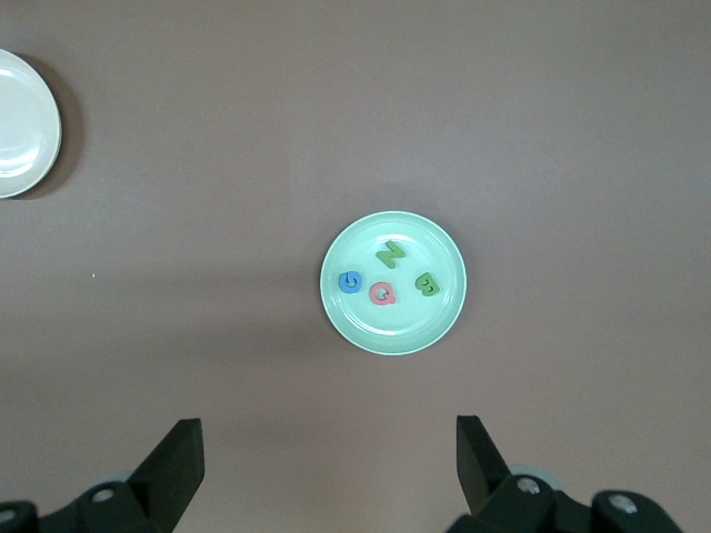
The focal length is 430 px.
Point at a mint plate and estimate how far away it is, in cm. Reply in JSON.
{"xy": [367, 327], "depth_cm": 60.5}
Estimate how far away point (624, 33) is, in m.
0.56
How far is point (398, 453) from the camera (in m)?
0.64
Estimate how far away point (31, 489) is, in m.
0.66
